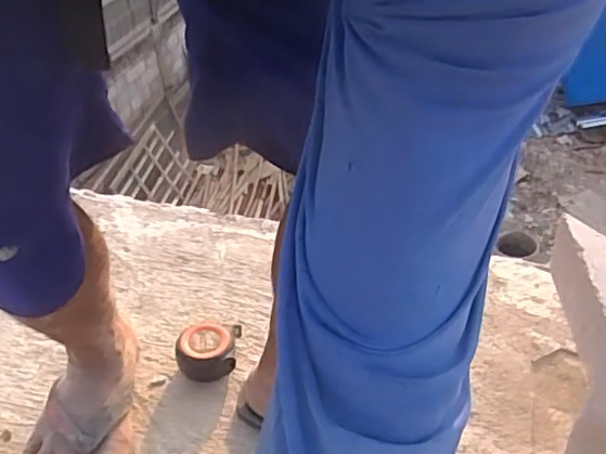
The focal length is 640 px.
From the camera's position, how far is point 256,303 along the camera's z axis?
0.87 metres

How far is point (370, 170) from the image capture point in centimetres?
23.3

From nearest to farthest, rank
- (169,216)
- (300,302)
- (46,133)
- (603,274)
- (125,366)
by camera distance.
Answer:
(300,302)
(46,133)
(603,274)
(125,366)
(169,216)

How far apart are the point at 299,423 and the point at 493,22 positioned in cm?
17.0

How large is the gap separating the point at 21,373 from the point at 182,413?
20.8 cm

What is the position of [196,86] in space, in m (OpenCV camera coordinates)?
(-0.086, -0.116, 0.539)

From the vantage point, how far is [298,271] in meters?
0.26

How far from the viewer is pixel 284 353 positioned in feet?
0.89

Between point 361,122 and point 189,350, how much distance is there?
1.918 ft

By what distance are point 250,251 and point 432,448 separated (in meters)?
0.70

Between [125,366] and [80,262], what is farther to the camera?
[125,366]

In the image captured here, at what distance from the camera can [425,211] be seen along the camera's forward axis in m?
0.23

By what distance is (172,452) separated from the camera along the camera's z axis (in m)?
0.71

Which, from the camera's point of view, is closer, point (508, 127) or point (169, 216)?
point (508, 127)

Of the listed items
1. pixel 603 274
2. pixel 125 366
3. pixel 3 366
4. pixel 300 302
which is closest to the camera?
pixel 300 302

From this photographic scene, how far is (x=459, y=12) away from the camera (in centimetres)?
20.5

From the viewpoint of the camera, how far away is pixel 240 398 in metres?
0.75

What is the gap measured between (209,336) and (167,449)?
0.13 m

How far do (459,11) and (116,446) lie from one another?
607 mm

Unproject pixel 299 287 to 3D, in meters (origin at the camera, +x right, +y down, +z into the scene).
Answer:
(-0.001, 0.025, 0.262)

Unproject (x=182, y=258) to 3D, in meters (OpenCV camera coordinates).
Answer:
(-0.172, 0.045, 0.946)

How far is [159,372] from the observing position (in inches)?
31.43

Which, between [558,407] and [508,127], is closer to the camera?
[508,127]
